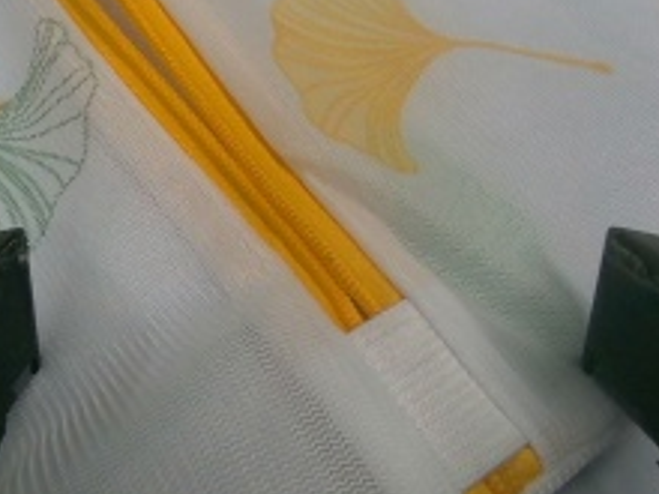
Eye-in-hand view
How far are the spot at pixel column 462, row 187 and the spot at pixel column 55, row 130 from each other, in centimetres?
about 7.0 cm
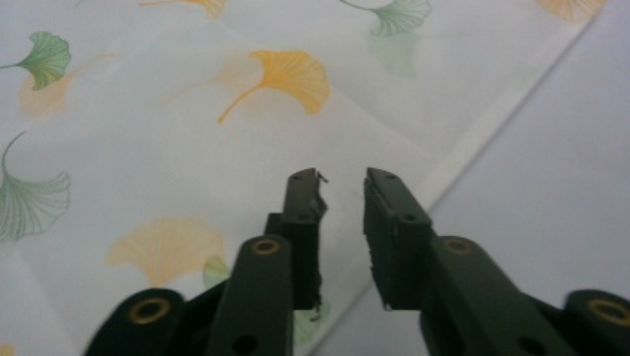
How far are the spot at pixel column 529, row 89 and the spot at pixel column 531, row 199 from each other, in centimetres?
about 7.1 cm
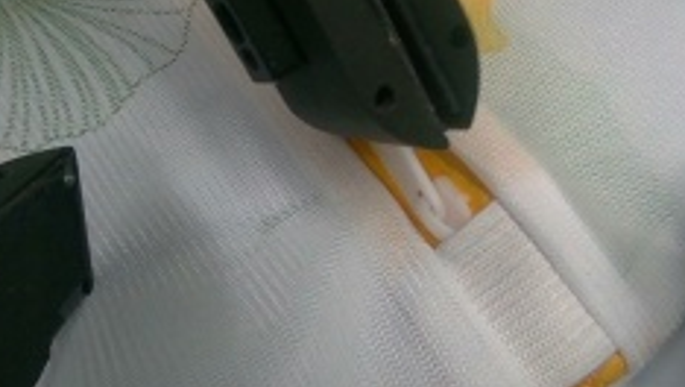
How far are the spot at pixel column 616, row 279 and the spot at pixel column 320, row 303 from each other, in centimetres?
about 4.3 cm
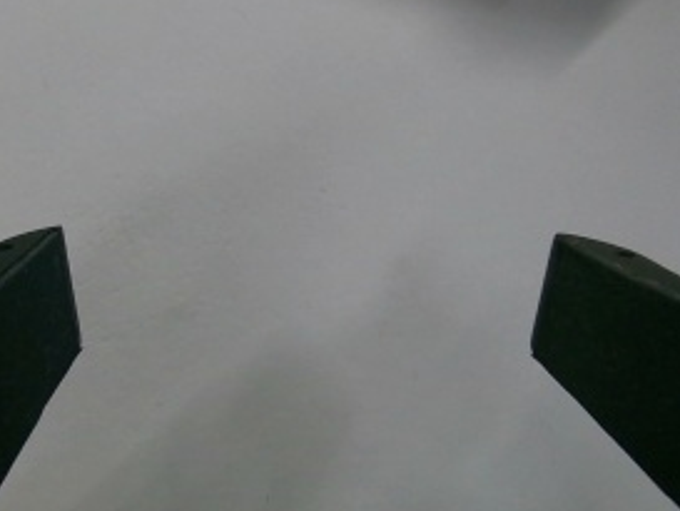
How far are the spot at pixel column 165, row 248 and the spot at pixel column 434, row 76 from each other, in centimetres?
about 11.5 cm
